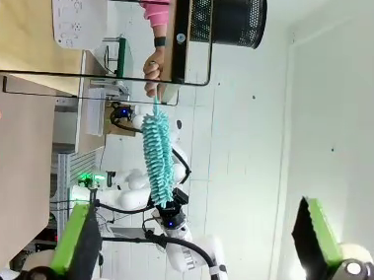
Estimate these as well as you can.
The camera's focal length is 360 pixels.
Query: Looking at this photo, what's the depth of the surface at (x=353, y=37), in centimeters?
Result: 249.1 cm.
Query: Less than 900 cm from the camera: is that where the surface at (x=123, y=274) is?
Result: Yep.
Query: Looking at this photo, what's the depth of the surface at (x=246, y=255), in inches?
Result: 167.8 in.
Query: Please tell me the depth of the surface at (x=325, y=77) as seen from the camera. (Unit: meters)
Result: 3.105 m.
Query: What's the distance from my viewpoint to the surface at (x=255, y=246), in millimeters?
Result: 4264 mm.
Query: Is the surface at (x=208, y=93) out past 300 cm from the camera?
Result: Yep.
